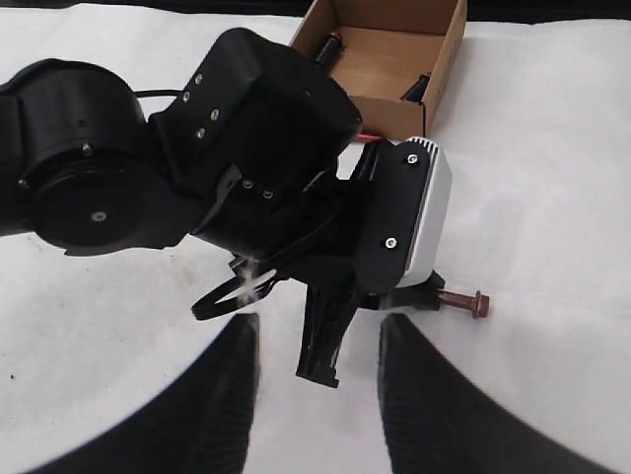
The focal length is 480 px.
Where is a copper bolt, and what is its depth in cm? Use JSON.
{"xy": [478, 303], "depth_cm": 34.1}
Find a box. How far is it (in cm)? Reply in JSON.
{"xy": [397, 39], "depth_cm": 52.3}
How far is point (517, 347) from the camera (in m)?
0.333
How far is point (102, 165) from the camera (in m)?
0.180
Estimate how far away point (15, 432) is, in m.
0.364
